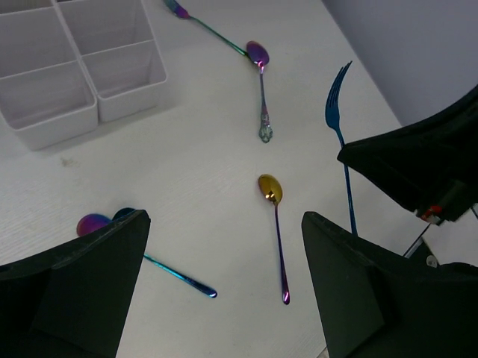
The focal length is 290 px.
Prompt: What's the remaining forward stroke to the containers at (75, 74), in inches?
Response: 9.1 inches.

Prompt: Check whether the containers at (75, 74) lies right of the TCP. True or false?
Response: False.

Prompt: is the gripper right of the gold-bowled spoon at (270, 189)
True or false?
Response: False.

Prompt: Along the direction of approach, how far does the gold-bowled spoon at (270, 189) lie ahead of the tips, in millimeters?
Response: 208 millimeters.

